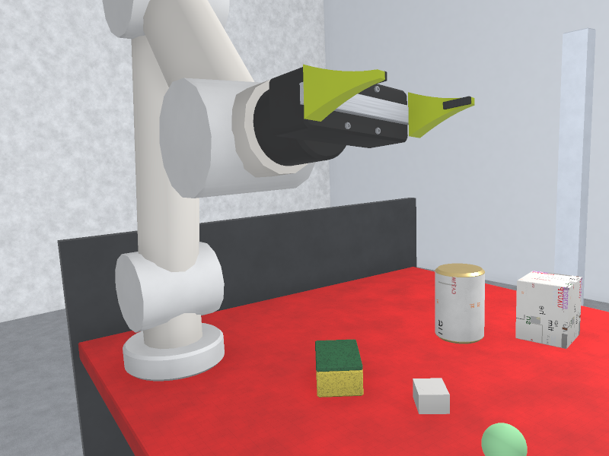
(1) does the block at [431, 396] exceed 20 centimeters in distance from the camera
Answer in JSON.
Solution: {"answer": true}
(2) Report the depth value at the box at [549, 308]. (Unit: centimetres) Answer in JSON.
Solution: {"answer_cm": 73.2}
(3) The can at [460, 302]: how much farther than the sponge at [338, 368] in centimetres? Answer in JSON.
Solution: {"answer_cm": 14.0}
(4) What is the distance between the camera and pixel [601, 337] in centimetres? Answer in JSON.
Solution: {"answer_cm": 76.0}
